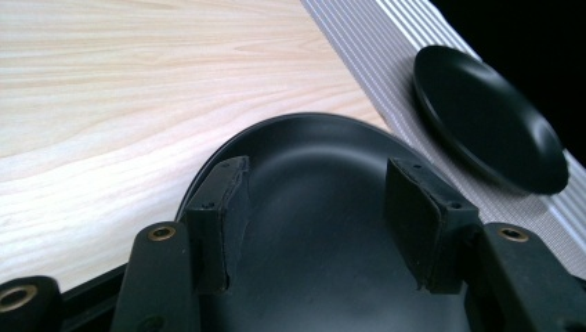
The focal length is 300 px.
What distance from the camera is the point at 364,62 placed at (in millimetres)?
342

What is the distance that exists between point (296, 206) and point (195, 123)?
0.308 feet

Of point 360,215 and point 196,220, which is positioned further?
point 360,215

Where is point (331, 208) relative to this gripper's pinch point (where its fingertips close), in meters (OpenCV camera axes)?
(0.016, 0.021, 0.090)

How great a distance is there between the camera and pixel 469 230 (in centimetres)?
7.3

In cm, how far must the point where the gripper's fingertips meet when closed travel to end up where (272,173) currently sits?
8.4

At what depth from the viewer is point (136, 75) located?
21.7 cm

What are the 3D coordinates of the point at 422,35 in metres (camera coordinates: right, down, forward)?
(0.192, -0.195, 0.444)

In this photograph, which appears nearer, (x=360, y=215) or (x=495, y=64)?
(x=360, y=215)

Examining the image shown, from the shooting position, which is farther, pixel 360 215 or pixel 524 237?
pixel 360 215

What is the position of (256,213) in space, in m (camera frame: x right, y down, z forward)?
(-0.022, 0.029, 0.181)

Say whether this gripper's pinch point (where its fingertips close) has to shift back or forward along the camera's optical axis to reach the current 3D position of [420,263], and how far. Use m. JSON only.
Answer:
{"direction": "back", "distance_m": 0.032}

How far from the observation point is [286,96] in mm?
265

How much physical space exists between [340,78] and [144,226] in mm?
231

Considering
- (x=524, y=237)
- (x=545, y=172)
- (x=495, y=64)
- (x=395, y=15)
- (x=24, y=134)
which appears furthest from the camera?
(x=495, y=64)

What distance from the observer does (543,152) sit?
1.156ft

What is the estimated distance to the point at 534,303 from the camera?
1.95 inches

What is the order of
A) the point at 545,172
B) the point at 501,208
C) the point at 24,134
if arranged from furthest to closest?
the point at 545,172
the point at 501,208
the point at 24,134

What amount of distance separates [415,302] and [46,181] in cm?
22.5

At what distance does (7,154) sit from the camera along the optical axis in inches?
6.29

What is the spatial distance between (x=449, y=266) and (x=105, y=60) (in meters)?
0.24

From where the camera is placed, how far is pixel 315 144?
213 mm

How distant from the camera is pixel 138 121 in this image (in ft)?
0.65

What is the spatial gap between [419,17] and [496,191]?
311 millimetres

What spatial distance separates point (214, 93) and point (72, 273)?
150mm

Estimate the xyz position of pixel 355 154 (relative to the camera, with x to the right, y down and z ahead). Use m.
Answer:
(0.047, -0.009, 0.223)

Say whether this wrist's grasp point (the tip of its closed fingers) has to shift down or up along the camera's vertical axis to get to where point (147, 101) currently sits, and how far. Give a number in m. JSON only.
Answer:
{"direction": "up", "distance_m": 0.053}
